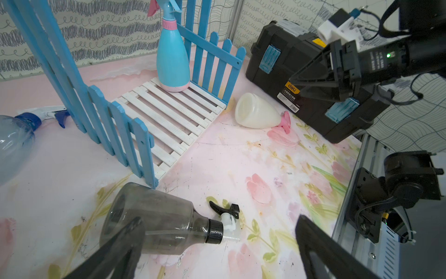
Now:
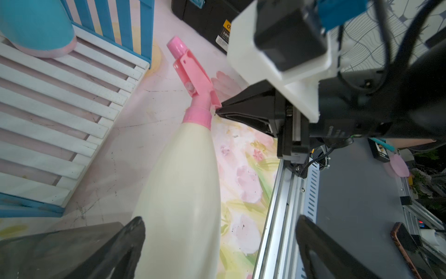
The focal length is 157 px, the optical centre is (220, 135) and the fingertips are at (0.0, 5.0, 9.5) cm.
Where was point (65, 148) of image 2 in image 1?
[168, 145]
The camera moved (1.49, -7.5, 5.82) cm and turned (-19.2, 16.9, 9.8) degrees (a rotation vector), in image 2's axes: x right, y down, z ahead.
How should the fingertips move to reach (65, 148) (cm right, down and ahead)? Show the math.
In image 1: (168, 145)
Lens distortion: small
Corrected for the turn = (168, 145) rotated by (19.2, -16.9, -9.8) degrees = (105, 104)
Shift in y = 104 - 148 = -44 px
Pixels from centre = 104 - 135 = -31 px
Depth = (focal length * move down - pixels from centre * move ahead) / shift = (157 * (-7.5) - (-31) * 5.82) / (-44) = (-1177.5 - (-180.42)) / (-44) = -997.08 / (-44) = 22.7 cm
Right of the camera: about -22.4 cm
Down from the camera: about 1.7 cm
Offset = (right, down, depth) - fingertips = (-22.4, 1.7, 22.7) - (0.0, 5.0, 9.5) = (-22.4, -3.3, 13.2) cm
Between the fingers? no
